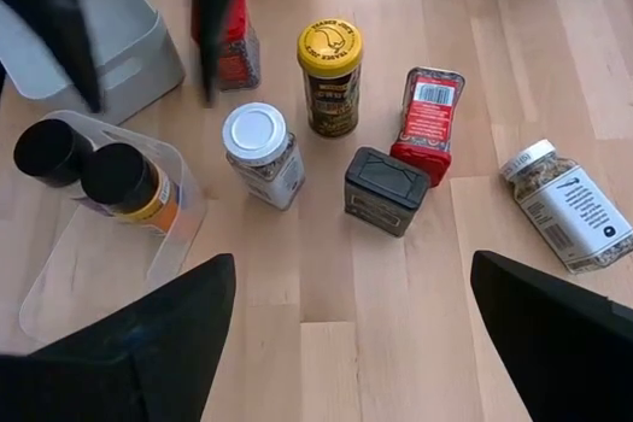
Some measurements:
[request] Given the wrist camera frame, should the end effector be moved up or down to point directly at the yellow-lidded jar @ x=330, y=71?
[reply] Shift up.
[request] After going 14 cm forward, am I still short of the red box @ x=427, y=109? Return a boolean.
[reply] True
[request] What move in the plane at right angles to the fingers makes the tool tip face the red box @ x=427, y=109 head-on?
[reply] Just 8 cm to the right and 2 cm up.
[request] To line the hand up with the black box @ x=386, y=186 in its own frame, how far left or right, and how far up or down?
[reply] The sideways and vertical offset from the gripper's axis to the black box @ x=386, y=186 is 4 cm to the right and 3 cm down.
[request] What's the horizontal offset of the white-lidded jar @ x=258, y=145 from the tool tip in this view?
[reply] From here, 5 cm to the left.
